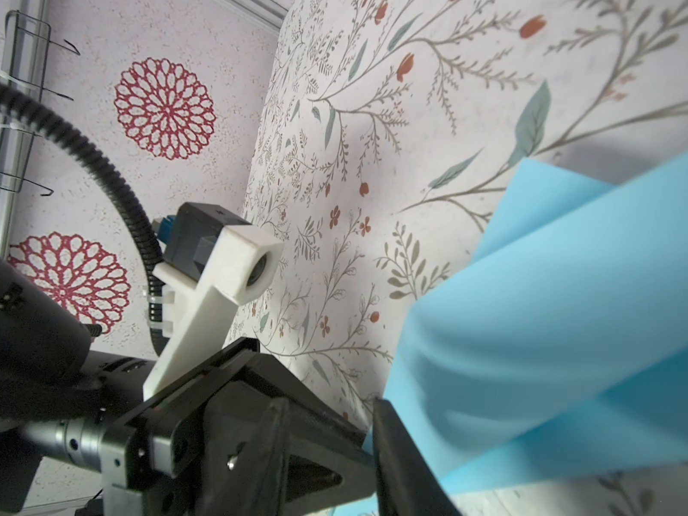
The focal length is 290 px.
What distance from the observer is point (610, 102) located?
0.295 ft

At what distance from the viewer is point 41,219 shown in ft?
1.570

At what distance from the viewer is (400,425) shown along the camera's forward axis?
8.0 centimetres

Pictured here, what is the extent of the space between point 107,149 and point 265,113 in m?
0.294

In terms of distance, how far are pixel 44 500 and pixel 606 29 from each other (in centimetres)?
97.0

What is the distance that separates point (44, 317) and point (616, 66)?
0.243 m

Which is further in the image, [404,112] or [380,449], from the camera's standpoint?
[404,112]

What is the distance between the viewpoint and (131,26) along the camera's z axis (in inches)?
19.10

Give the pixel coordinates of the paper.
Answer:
(568, 291)

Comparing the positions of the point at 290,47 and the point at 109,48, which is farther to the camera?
the point at 109,48

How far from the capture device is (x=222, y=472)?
4.82 inches

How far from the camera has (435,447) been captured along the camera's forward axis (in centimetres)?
11.1

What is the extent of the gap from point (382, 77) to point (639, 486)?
21.8 centimetres

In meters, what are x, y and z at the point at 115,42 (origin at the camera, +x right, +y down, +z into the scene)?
(-0.401, -0.354, 0.479)

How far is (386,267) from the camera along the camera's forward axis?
0.544 feet

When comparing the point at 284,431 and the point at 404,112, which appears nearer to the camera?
the point at 284,431

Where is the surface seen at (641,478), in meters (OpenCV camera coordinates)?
(0.072, 0.050, 0.074)

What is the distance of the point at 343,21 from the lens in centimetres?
27.9
